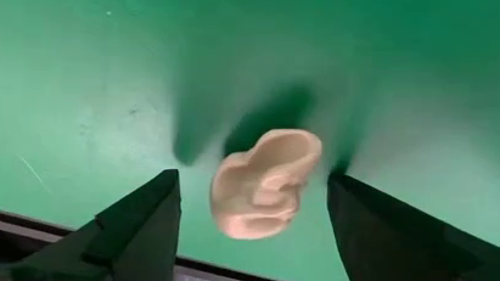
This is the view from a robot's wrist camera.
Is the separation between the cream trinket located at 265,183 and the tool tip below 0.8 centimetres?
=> no
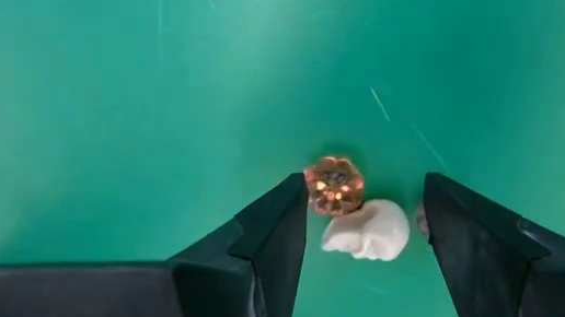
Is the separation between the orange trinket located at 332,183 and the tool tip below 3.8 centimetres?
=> yes
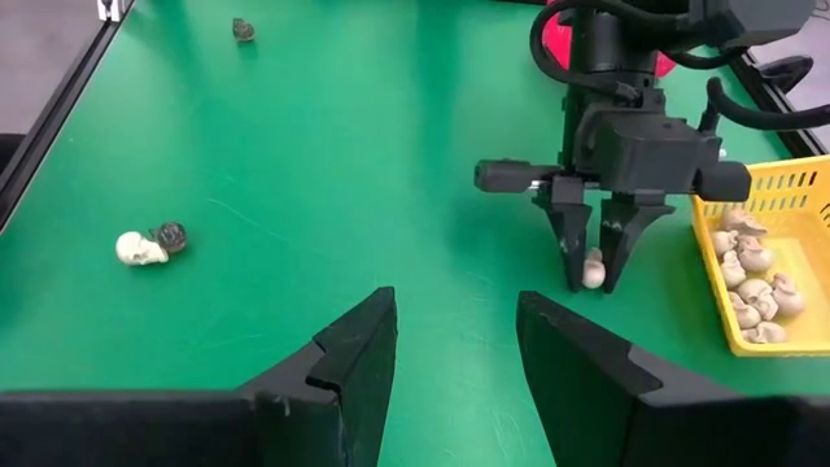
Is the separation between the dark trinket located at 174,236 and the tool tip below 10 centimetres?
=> no
